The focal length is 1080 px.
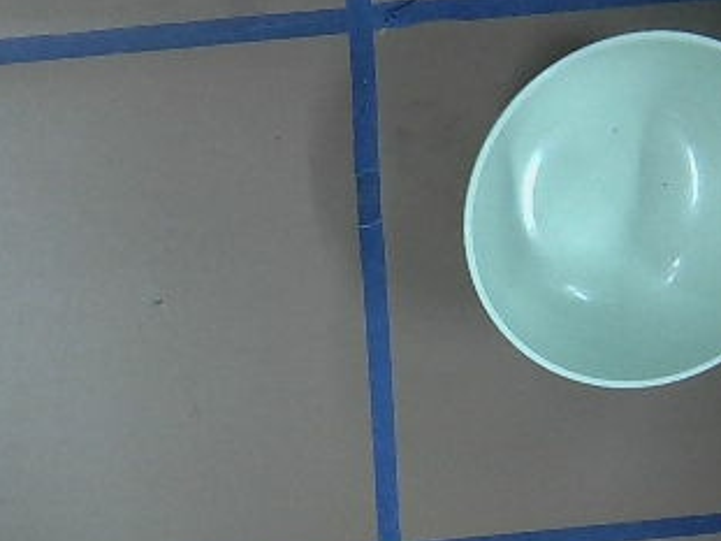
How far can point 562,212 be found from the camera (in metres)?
0.46

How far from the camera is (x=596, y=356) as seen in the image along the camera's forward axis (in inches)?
17.24

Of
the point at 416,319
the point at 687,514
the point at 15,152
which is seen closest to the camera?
the point at 15,152

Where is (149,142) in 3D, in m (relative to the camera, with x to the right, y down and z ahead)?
(-0.087, -0.052, 0.440)

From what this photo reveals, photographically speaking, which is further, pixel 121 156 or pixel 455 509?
pixel 455 509

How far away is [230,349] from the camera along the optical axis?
1.526 ft

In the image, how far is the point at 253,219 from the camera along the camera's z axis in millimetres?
453

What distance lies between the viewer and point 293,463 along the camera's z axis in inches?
18.94

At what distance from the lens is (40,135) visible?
434mm

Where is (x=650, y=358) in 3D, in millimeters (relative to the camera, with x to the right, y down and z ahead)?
(115, 35, 439)

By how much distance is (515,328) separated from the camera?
1.394 ft

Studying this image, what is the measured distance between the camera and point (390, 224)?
46.1cm

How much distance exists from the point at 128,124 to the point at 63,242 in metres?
0.06

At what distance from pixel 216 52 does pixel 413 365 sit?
0.16 meters

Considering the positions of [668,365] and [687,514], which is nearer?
[668,365]

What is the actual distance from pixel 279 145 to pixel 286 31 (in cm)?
4.6

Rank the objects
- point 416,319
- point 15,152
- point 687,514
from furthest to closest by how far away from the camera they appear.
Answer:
1. point 687,514
2. point 416,319
3. point 15,152

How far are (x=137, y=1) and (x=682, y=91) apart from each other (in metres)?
0.22

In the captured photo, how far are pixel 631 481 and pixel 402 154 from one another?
0.19 meters

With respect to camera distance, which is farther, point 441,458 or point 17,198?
point 441,458

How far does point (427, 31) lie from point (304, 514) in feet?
0.72

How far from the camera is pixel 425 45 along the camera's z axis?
445 millimetres

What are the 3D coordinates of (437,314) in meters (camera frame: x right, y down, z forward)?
(0.033, 0.019, 0.472)
